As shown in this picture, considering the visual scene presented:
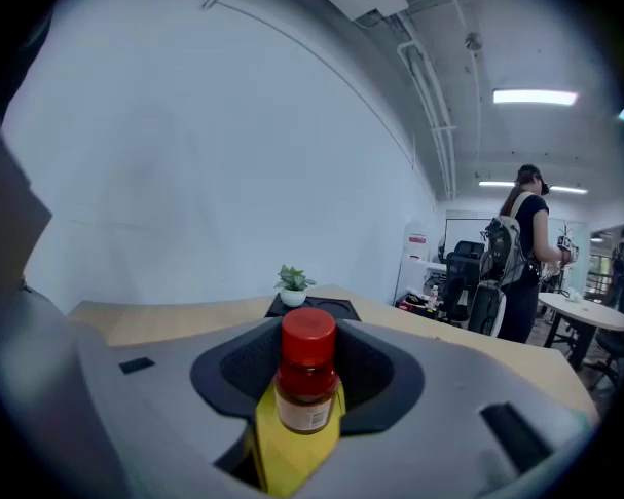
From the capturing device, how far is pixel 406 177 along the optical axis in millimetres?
1707

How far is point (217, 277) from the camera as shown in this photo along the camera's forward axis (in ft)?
1.59

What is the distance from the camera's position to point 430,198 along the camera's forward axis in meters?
3.04

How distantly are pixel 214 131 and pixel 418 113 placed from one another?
3.38 metres

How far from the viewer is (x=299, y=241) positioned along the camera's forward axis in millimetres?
709

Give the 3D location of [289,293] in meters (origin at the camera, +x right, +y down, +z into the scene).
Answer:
(-0.052, 0.101, 0.348)

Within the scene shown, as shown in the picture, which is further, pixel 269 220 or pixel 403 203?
pixel 403 203

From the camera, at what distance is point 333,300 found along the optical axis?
417 millimetres

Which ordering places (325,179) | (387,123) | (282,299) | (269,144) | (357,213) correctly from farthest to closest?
(387,123)
(357,213)
(325,179)
(269,144)
(282,299)

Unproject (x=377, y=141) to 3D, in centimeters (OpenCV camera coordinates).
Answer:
(59.0, -94.7, 112.8)

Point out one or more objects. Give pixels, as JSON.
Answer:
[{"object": "small bottle", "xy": [306, 387]}]

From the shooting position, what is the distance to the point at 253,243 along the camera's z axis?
561 millimetres

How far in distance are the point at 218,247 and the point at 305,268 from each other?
412 millimetres

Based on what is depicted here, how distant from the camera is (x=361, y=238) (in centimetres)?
107.0

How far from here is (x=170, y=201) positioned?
1.155 ft

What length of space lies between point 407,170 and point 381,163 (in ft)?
2.91

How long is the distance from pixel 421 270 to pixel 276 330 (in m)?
2.08
